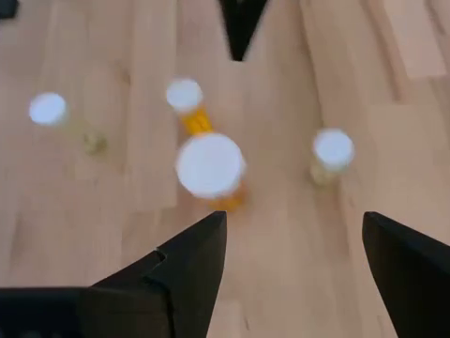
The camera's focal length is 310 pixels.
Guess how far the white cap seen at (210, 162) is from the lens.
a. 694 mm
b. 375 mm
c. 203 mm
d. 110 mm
c. 203 mm
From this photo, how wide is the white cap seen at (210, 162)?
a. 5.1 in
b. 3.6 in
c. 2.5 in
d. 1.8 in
d. 1.8 in
